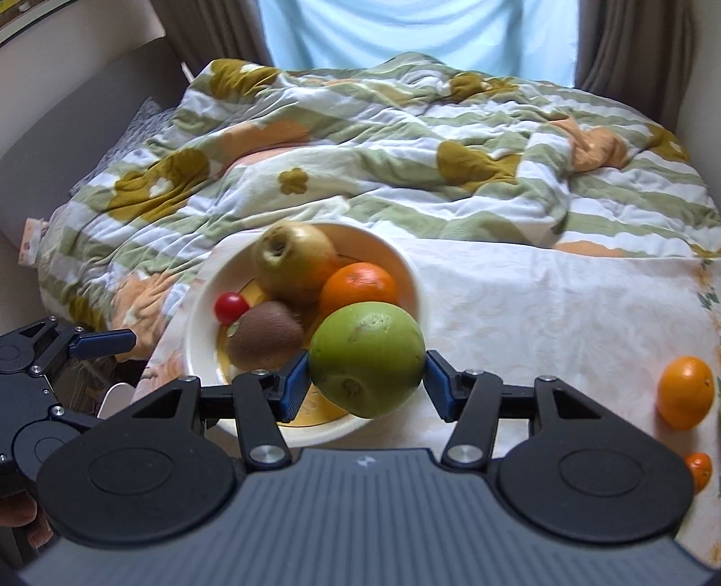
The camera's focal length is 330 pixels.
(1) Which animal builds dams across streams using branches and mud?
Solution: The beaver
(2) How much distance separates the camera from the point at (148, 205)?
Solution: 73.7 cm.
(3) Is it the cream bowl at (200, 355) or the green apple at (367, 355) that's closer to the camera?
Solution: The green apple.
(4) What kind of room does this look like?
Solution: A bedroom
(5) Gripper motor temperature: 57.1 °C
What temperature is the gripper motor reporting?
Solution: 57.1 °C
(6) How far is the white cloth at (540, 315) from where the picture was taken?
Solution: 24.4 cm.
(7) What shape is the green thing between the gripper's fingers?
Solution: It is round, like a ball.
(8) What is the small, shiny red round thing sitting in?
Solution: A white bowl
